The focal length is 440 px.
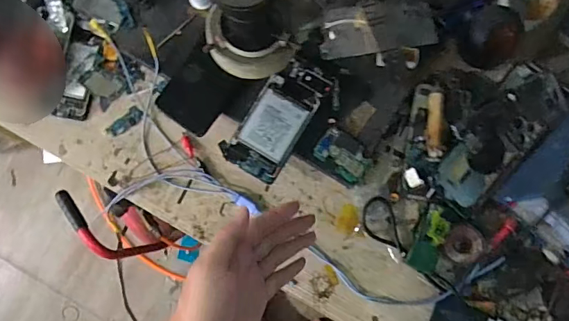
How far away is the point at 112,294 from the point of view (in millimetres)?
1278

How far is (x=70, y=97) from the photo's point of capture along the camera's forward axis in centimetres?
59.9

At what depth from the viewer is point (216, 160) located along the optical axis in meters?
0.591

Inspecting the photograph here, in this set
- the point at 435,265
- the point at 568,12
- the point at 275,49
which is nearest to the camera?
the point at 275,49

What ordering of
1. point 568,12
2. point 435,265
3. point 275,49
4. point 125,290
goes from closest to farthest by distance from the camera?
1. point 275,49
2. point 435,265
3. point 568,12
4. point 125,290

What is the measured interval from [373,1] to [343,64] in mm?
97

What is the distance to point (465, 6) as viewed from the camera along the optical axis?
1.930 feet

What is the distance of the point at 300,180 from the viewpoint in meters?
0.582

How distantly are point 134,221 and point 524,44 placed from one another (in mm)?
847

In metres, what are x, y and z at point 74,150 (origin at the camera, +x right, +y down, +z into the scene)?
(-0.282, -0.014, 0.596)

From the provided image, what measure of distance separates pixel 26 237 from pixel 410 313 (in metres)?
1.228

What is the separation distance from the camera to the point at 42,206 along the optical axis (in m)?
1.367

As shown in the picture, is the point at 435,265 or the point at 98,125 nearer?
the point at 435,265

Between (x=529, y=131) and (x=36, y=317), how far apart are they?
1319 mm

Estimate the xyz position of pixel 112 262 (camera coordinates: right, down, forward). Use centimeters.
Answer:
(-49.6, 29.6, 128.1)

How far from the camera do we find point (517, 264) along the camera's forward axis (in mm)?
546

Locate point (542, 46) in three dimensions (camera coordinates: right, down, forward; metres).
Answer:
(0.359, -0.158, 0.616)

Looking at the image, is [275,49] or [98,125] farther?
[98,125]

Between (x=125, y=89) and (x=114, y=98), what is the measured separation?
0.80 inches

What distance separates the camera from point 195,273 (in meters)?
0.369

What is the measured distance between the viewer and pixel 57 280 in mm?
1281

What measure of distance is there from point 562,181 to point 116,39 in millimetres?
560
